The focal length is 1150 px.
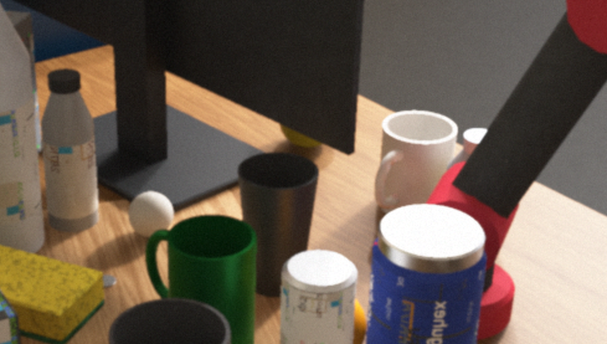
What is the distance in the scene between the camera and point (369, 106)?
1.380 m

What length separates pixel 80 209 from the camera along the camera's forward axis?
1.087 metres

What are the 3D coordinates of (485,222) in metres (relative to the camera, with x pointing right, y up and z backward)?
(0.144, -0.040, -0.910)

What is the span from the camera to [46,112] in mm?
1052

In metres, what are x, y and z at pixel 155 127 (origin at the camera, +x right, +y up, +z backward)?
(-0.154, 0.046, -1.189)

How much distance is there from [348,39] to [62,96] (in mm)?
270

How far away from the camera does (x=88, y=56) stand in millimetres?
1489

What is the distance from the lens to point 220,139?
4.142 ft

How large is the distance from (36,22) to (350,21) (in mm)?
648

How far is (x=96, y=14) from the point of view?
1.232 metres

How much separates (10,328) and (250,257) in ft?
0.832

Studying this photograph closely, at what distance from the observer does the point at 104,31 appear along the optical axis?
123.0cm

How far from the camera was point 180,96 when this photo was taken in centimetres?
138.7

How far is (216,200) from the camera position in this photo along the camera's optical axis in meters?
1.161

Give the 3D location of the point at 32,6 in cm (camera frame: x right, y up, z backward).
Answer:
(-31.3, 19.1, -131.9)
